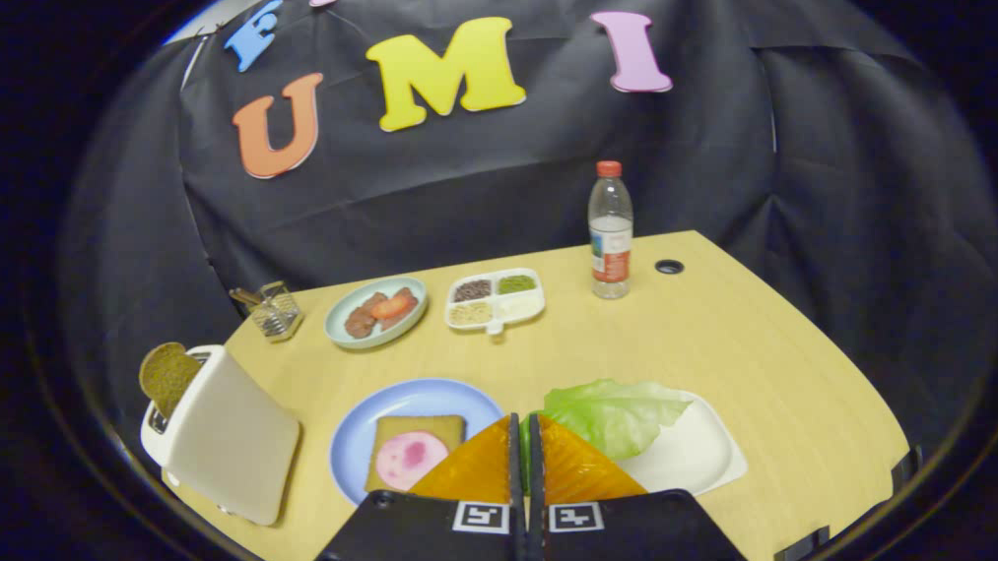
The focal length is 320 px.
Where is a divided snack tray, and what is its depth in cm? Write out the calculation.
Pixel: (512, 307)
Edges: (446, 311), (544, 294)
Apparent span = √((544 − 446)² + (311 − 294)²) = 99 px
Physical span ≈ 16.4 cm
Distance = focal length × physical span / apparent span = 320 × 16.4 / 99 = 53.0 cm
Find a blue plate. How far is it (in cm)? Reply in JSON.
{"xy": [430, 396], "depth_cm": 33.1}
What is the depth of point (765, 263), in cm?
81.4
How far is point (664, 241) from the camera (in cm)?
67.6
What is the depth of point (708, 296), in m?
0.463
